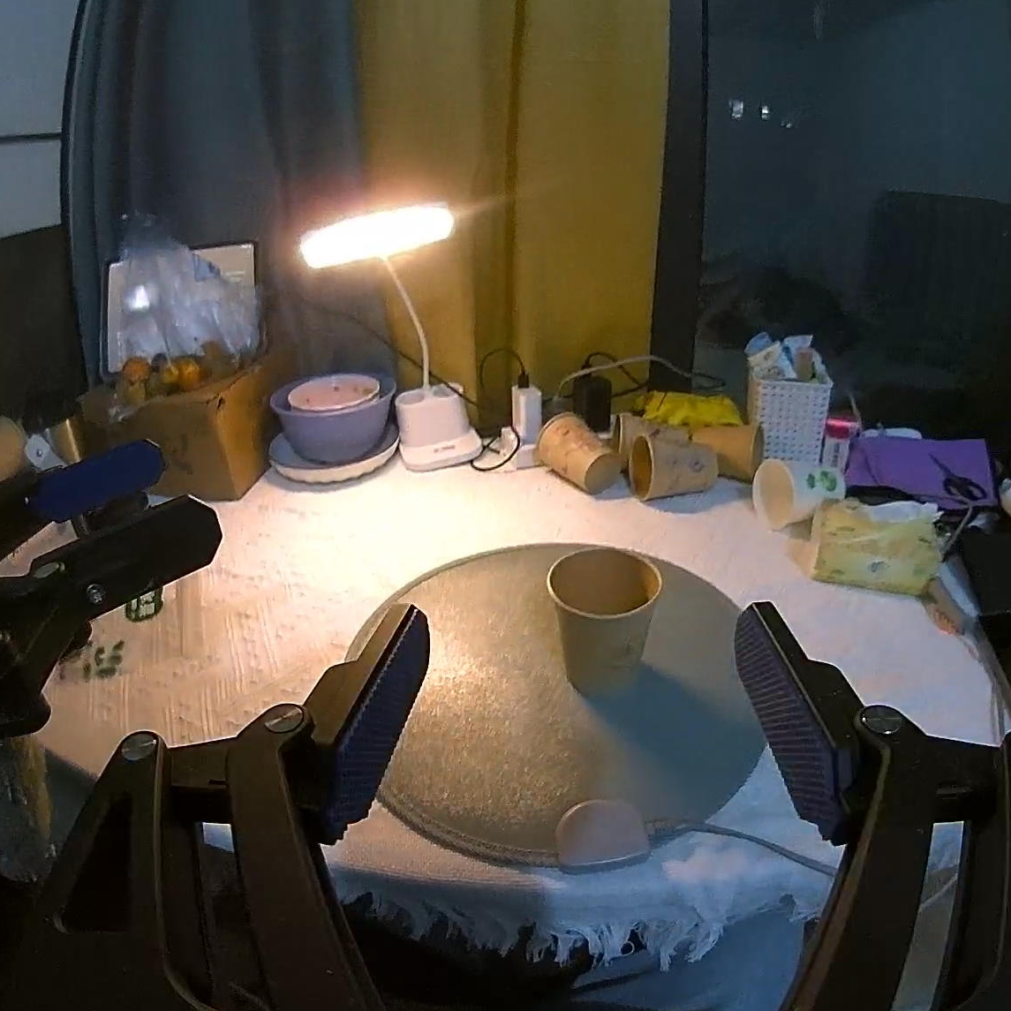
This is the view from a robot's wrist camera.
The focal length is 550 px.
**Question:** A point further along the ray from the yellow tissue pack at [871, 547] past the paper cup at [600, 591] lies on which side of the paper cup, left or right?
**Answer:** Left.

**Question:** If the desk lamp tows the paper cup behind it, which way is the pair heading in the image, left or right?
**Answer:** Left.

**Question:** Assuming the lens faces north, is the desk lamp west or east of the yellow tissue pack?
**Answer:** West.

